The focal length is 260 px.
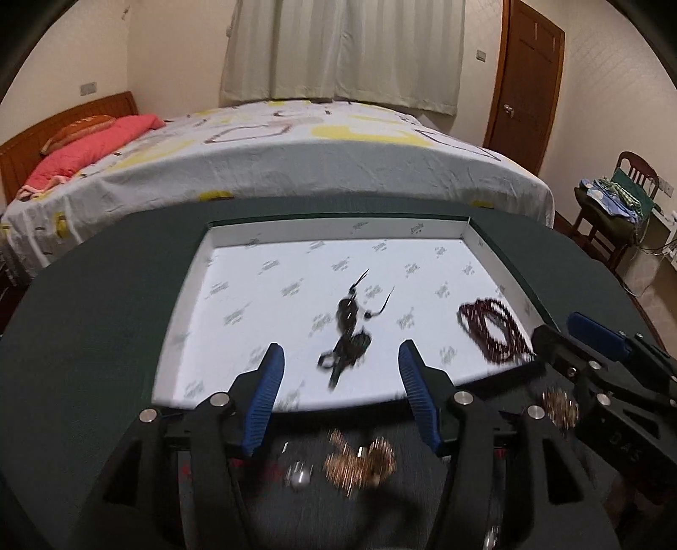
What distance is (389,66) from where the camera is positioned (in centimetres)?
125.3

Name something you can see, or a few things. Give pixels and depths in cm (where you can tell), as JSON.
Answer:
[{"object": "bed", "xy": [296, 161], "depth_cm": 44.1}, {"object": "black cord pendant", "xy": [349, 334]}, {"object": "dark red bead bracelet", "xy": [491, 330]}, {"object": "brown door", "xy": [525, 85]}, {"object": "white-lined tray", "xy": [254, 305], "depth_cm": 22.3}]

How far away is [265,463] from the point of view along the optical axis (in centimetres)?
12.9

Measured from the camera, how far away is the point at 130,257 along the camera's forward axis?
0.922ft

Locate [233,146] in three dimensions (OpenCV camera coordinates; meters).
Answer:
(-0.215, -0.273, 0.429)

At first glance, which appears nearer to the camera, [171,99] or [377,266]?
[377,266]

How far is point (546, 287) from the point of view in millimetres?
280

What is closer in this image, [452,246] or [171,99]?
[452,246]

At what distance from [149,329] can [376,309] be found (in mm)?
219

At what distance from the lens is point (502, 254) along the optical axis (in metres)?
0.254

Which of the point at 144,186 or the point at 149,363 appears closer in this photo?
the point at 149,363

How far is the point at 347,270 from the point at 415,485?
0.205 metres

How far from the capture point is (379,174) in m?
0.463

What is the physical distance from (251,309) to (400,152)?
407 millimetres

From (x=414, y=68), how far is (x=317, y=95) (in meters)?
0.703

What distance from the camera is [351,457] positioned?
0.440 ft

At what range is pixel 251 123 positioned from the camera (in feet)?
2.247

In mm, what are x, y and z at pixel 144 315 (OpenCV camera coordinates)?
(-202, 33, 208)
